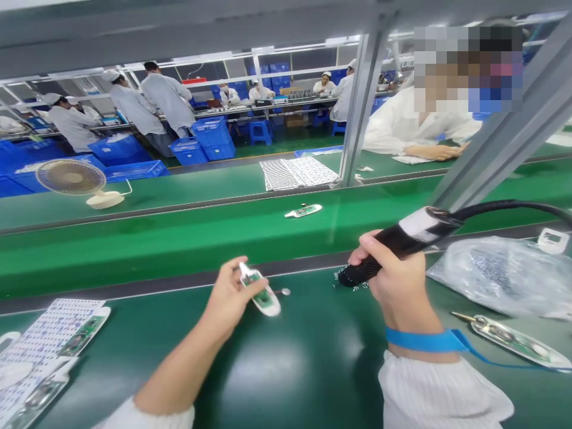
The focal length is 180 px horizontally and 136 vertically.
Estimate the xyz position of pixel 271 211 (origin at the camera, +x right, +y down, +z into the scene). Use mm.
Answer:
(-44, -10, 562)

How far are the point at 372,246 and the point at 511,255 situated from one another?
334 mm

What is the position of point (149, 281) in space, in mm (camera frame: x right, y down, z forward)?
(-290, 189, 385)

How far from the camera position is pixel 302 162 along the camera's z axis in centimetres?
85.6

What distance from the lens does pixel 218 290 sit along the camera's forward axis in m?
0.275

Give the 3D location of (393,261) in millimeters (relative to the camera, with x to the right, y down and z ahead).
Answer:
(117, 68, 206)

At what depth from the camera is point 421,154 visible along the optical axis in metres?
0.804

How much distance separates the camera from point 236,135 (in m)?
3.979

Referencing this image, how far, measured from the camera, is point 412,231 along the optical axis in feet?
0.621

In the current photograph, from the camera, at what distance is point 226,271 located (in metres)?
0.312

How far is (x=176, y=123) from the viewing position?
3.044 m

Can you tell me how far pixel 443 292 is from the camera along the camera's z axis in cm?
34.0

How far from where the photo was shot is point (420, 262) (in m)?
0.225
